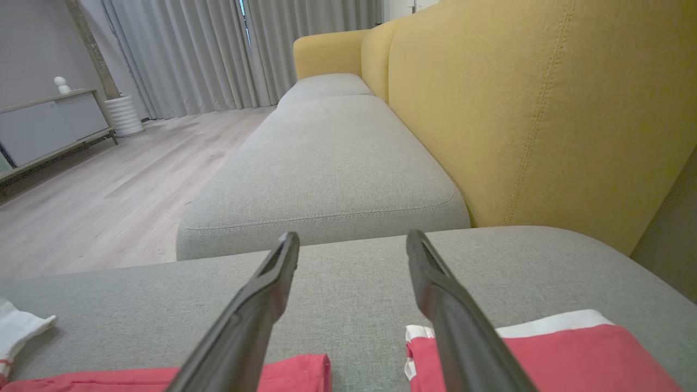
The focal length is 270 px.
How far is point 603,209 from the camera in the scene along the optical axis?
0.422 m

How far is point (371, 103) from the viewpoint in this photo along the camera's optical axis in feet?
3.733

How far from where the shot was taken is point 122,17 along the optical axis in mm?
2730

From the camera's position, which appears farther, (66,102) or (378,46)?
(66,102)

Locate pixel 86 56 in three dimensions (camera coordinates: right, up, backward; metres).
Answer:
(-2.507, 1.547, -2.419)

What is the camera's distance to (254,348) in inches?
2.65

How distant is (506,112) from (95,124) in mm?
3033

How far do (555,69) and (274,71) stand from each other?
3.368 meters

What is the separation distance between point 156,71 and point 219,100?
0.742m

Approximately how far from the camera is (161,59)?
9.770 ft

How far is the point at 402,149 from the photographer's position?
646 mm

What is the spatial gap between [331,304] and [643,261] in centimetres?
60.7

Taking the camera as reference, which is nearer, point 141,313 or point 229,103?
point 141,313

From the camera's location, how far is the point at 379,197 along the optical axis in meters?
0.484

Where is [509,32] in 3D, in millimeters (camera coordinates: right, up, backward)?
(239, 275, -387)

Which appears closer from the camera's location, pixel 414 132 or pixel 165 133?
pixel 414 132

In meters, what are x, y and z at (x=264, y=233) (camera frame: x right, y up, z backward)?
(-0.147, -0.027, -0.468)

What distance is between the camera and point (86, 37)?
223.7 centimetres

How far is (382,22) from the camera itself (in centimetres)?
289.9

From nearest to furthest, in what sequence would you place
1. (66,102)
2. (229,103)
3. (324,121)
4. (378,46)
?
(324,121) → (378,46) → (66,102) → (229,103)

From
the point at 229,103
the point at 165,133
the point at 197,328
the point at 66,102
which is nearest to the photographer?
the point at 197,328

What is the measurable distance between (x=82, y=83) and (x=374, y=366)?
11.911 ft

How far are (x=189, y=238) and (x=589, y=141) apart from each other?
0.647 meters
